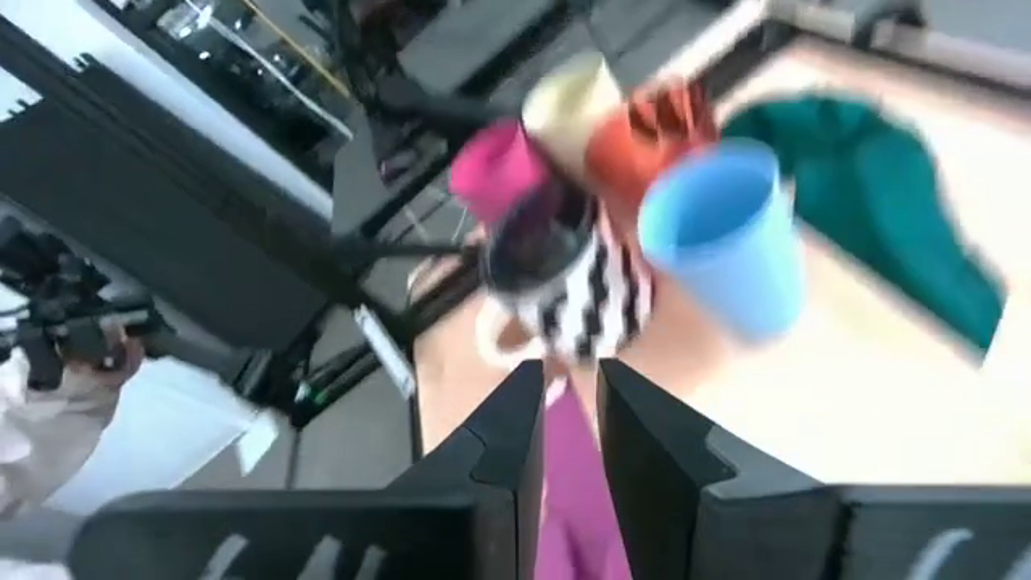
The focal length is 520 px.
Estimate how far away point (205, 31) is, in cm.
302.3
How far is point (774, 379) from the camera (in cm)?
46.2
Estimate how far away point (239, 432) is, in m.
3.041
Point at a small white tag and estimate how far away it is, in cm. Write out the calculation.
Pixel: (380, 340)
Edge pixels: (358, 308), (413, 391)
Size in pixels = sqrt((413 - 358)^2 + (391 - 308)^2) = 100 px
Actual size: about 15.5 cm
Depth = focal length * actual size / size in pixels = 520 * 15.5 / 100 = 80.6 cm
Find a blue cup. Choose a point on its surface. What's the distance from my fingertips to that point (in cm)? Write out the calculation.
Where the fingertips would meet: at (575, 379), depth: about 10.9 cm
Blue cup: at (696, 234), depth: about 32.6 cm
Forward = object depth - fingertip depth = 32.6 - 10.9 = 21.7 cm
Right of the fingertips: about 9.7 cm
Down from the fingertips: about -5.3 cm
Straight-line distance = sqrt(forward^2 + right^2 + down^2) = sqrt(21.7^2 + 9.7^2 + (-5.3)^2) = 24.4 cm
